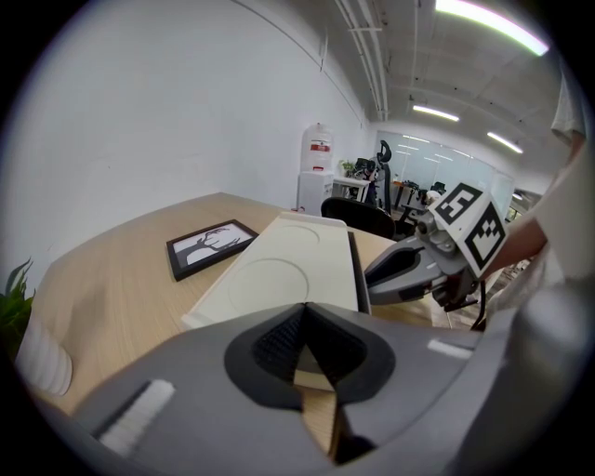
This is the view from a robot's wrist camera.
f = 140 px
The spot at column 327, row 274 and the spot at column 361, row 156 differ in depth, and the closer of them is the spot at column 327, row 274.
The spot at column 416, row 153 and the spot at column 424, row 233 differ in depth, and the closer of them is the spot at column 424, row 233.
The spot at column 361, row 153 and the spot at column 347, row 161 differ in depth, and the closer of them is the spot at column 347, row 161.
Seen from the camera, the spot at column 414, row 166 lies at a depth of 304 cm.
